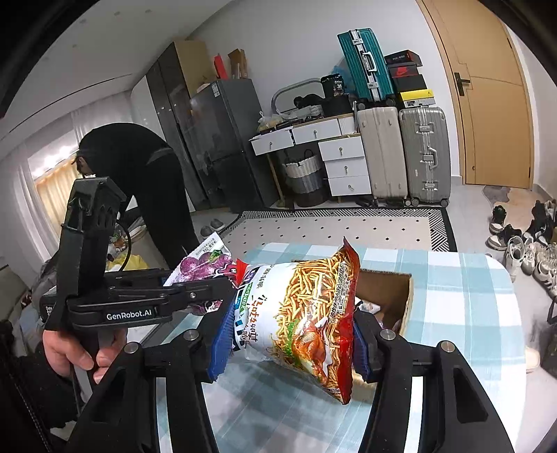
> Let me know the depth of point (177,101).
2.16 meters
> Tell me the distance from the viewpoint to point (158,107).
2.37 meters
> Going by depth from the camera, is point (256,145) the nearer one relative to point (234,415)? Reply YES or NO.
NO
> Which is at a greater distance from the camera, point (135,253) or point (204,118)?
point (204,118)
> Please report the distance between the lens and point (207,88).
1.80 meters
